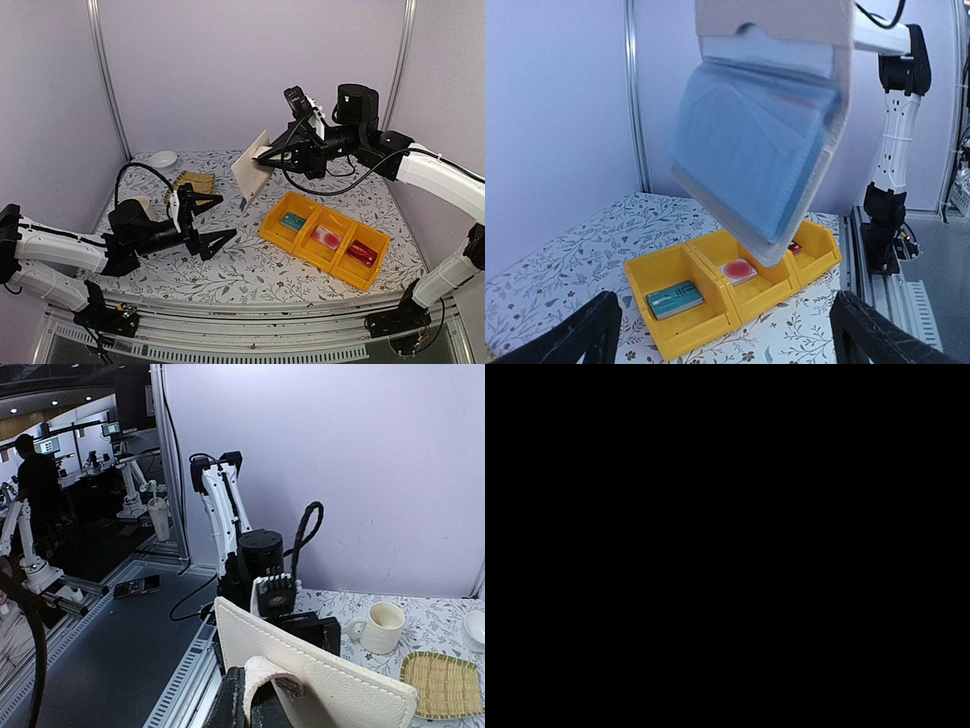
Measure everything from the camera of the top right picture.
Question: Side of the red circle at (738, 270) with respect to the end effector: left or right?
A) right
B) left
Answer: A

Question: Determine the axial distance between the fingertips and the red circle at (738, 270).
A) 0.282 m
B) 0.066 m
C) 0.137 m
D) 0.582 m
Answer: A

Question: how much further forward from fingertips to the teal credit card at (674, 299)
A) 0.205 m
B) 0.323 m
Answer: A

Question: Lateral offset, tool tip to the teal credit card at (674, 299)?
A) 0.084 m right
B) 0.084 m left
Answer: B

